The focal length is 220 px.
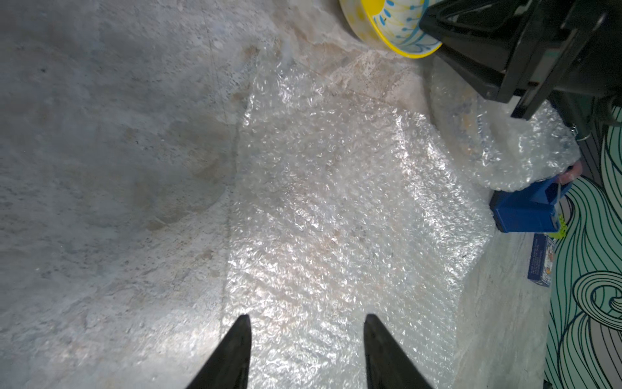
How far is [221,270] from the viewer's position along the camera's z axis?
148 millimetres

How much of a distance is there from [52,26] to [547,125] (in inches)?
14.40

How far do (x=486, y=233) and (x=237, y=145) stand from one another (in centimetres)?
39.1

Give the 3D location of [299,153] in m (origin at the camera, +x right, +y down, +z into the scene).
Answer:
(-0.007, -0.032, 0.173)

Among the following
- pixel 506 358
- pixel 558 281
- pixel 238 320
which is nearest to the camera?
pixel 238 320

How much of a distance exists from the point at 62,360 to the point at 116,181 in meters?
0.092

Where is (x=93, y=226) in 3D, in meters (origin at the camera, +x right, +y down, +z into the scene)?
(-0.116, 0.015, 0.118)

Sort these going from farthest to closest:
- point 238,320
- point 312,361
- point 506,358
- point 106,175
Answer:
point 506,358 > point 312,361 > point 106,175 > point 238,320

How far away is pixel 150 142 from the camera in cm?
12.8

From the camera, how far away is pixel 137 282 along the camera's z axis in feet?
0.421

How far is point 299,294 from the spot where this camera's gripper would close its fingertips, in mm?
85

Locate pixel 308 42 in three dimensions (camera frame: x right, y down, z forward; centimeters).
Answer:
(0.0, -11.6, 17.5)

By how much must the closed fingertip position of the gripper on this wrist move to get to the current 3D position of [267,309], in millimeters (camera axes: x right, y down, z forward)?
(-30, 28, 68)

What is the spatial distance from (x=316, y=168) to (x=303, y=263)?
2.89 inches

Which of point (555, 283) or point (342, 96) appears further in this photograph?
point (555, 283)

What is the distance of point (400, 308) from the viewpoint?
244mm

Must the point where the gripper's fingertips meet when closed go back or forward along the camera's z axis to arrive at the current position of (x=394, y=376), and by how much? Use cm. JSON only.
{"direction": "back", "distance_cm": 3.1}

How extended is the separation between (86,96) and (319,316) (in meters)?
0.208

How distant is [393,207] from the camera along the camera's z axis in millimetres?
229

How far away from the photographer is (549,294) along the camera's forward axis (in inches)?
20.40

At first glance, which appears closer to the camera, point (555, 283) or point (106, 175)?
point (106, 175)

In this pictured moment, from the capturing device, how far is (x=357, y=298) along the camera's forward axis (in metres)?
0.210

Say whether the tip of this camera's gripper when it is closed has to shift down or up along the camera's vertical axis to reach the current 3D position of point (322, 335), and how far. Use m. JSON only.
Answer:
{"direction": "down", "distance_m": 0.064}

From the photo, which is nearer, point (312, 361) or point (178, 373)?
point (178, 373)

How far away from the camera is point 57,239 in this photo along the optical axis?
0.112 metres

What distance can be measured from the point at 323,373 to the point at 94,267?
0.188 m

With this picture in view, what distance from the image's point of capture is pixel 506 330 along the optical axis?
400 mm
